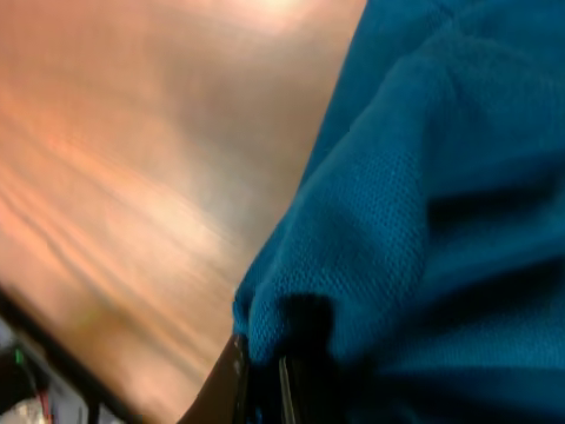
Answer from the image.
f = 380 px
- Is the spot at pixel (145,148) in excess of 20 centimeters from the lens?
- Yes.
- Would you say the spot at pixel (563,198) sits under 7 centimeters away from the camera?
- No.
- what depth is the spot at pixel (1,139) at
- Around 36.6 centimeters.
